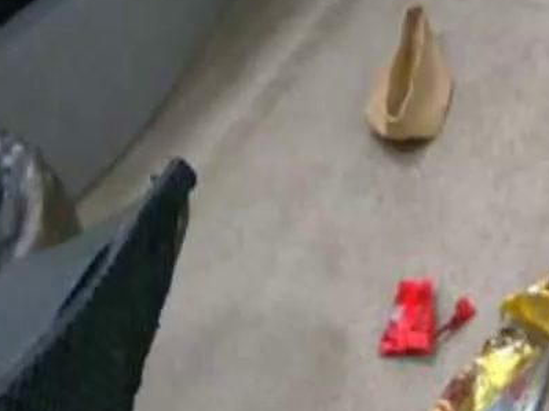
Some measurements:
1. Point [130, 131] or point [303, 165]: which one is nearer the camera?
Should be point [303, 165].
2. Taking depth into account, what's the distance between point [303, 165] and point [523, 245]?
~29.3 cm
3. From where this photo was taken, how far away is point [112, 66]?
93.2 cm.
